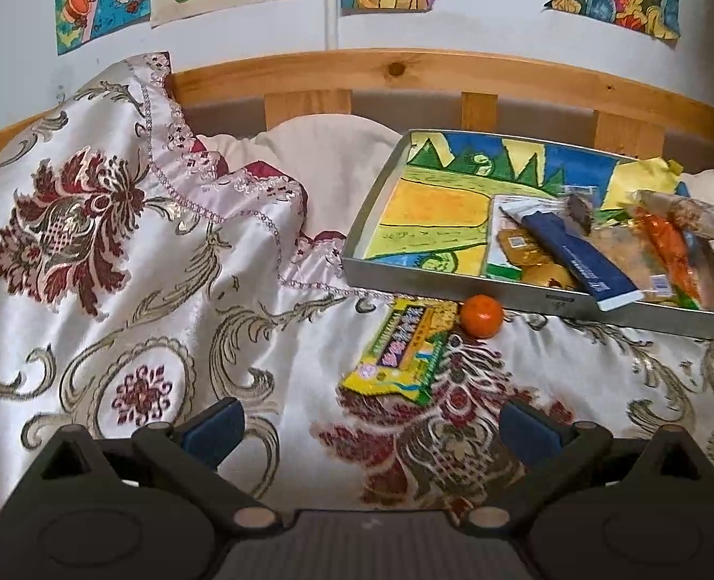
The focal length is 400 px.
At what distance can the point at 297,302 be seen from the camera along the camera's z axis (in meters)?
0.35

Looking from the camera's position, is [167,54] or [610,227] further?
[167,54]

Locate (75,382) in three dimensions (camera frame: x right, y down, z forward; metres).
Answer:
(-0.198, 0.063, 0.225)

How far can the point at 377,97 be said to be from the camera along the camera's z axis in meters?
0.48

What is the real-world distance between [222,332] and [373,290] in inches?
5.59

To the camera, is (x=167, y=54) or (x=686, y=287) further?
(x=167, y=54)

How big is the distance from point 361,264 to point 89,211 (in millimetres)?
246

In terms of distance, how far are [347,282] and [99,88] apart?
365 mm

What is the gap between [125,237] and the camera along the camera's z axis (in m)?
0.33

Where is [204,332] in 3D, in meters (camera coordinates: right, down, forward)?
(-0.102, 0.027, 0.252)

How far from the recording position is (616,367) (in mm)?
250

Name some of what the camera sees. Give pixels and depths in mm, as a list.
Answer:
- pillow [326,157]: 460 mm
- floral satin quilt [99,233]: 285 mm
- orange packet [665,243]: 288 mm
- yellow-green candy packet [402,351]: 269 mm
- wooden bed rail [423,76]: 450 mm
- blue packet [574,259]: 294 mm

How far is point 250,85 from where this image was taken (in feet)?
1.59

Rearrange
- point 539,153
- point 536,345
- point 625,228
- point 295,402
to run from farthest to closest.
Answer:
point 539,153 → point 625,228 → point 536,345 → point 295,402

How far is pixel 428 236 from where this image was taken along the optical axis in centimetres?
39.2

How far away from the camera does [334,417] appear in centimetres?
23.9

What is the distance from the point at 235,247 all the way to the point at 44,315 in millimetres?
164

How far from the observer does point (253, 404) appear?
0.817ft
